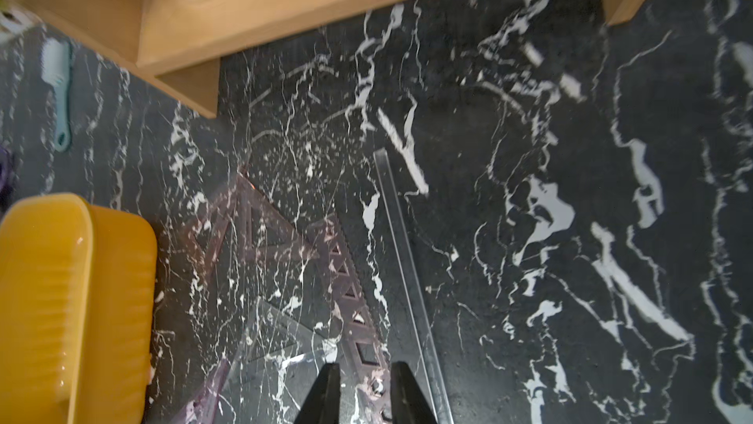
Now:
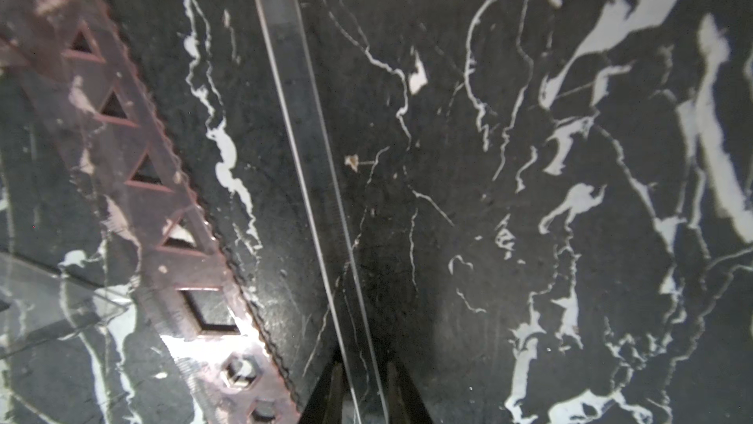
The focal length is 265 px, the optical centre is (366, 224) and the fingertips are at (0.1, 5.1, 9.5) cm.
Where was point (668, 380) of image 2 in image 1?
out of view
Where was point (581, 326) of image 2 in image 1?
[571, 386]
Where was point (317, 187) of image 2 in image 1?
[413, 300]
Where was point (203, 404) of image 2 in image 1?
[360, 404]
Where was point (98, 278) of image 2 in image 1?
[326, 334]
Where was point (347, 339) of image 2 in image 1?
[429, 376]
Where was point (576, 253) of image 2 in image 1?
[554, 338]
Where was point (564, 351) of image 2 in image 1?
[563, 403]
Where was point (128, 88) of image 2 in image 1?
[347, 263]
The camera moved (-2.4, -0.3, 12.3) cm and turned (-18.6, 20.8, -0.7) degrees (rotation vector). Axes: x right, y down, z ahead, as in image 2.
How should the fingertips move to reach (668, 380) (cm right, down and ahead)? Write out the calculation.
Same point in image 1: out of view, so can't triangulate
Depth by eye ≈ 10.4 cm
Right of the camera ≈ 12.0 cm
Down from the camera ≈ 5.7 cm
Offset = (right, down, depth) − fingertips = (12.0, 5.7, 10.4) − (0.1, 5.1, 9.5) = (11.9, 0.6, 0.9) cm
If I closed now, would that point be between the fingertips? no
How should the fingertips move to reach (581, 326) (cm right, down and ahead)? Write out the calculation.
Same point in image 1: (571, 386)
Lens distortion: small
With the camera's turn undone = (571, 386) rotated by (18.6, -20.8, 0.7) degrees = (432, 269)
Disparity in x = 432 − 581 = -149 px
Pixels from centre = 432 − 366 = 66 px
Depth = (focal length × move right − pixels from centre × move ahead) / disparity = (265 × (-2.4) − 66 × 12.3) / (-149) = (-636 − 811.8) / (-149) = -1447.8 / (-149) = 9.7 cm
Right of the camera ≈ 8.0 cm
Down from the camera ≈ 3.5 cm
Offset = (right, down, depth) − fingertips = (8.0, 3.5, 9.7) − (0.1, 5.1, 9.5) = (7.9, -1.6, 0.2) cm
If I closed now, would that point be between the fingertips? no
